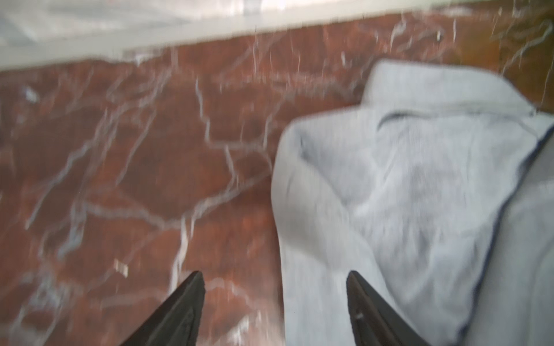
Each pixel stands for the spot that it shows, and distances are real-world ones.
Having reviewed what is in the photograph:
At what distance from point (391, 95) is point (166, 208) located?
0.20 meters

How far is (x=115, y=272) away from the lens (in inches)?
5.59

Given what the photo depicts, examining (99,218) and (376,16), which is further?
(376,16)

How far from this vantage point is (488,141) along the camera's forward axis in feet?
0.54

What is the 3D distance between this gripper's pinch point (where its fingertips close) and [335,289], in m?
0.06

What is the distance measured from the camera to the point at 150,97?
0.517 ft

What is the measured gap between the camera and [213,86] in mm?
163

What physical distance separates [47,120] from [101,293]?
0.423 ft

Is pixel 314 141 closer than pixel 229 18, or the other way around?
pixel 314 141

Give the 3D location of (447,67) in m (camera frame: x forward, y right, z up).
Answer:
(0.172, 0.152, 0.087)

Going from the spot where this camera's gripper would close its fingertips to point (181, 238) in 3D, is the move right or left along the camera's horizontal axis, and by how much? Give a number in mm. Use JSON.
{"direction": "left", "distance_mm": 72}

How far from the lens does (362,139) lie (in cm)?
14.7

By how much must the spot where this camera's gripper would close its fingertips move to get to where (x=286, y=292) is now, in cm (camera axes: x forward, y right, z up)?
(4.6, 0.9, -3.0)

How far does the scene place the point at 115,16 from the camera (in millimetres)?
167

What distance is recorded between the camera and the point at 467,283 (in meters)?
0.17

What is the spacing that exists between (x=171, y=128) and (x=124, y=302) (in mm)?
125

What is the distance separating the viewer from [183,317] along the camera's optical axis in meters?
0.07

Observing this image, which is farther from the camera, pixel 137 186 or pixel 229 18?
pixel 229 18

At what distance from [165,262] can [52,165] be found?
0.357 feet

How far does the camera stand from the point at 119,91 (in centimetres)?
15.6

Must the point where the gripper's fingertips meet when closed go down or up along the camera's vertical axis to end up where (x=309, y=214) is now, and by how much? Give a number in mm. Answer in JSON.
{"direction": "up", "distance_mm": 25}

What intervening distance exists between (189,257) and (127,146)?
9.4 cm

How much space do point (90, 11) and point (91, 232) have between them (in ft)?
0.55

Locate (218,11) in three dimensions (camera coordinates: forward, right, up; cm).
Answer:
(18.2, -5.4, 14.1)

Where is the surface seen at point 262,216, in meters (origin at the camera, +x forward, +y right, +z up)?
(0.156, -0.011, -0.033)
